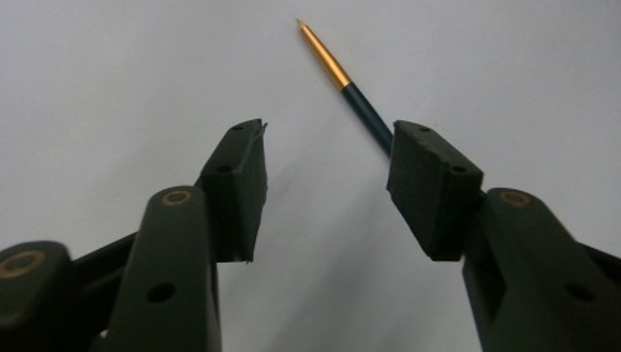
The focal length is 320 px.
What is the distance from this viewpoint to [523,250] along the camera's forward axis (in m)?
0.062

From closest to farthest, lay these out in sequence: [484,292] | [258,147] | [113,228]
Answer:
[484,292]
[258,147]
[113,228]

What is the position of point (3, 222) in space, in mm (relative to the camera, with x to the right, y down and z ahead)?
(-137, 20, 141)

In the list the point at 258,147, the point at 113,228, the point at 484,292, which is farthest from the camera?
the point at 113,228

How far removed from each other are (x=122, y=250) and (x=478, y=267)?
0.085 metres

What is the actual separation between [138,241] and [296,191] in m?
0.091

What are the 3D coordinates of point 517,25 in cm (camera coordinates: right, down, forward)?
(10.6, -7.7, 16.2)

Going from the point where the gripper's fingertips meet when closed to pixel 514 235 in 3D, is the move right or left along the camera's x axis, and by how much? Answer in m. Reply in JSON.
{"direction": "right", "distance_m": 0.038}

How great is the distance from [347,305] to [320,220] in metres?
0.042

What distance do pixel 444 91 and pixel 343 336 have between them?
12.8cm

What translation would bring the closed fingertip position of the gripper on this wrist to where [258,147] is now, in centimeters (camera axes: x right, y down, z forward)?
(-2.2, -0.5, -0.1)

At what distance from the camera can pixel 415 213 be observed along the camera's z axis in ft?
0.318

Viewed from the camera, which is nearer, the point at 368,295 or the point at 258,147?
the point at 258,147

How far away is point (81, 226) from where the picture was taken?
0.469ft

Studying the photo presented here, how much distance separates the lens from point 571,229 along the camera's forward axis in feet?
0.523

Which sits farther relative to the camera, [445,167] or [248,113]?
[248,113]

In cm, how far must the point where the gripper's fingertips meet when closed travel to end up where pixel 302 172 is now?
4.4

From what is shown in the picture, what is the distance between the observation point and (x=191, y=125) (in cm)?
14.8

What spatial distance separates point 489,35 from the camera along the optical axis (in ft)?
0.527

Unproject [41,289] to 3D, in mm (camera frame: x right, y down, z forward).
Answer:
(-45, 19, 53)

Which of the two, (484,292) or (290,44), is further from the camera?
(290,44)

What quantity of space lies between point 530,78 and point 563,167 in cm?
4.8

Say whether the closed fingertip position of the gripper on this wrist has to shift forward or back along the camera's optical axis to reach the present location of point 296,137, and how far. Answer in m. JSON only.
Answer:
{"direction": "forward", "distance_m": 0.044}

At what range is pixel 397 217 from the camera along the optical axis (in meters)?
0.153

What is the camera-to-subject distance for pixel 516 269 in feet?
0.200

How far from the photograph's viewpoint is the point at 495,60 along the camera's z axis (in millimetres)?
160
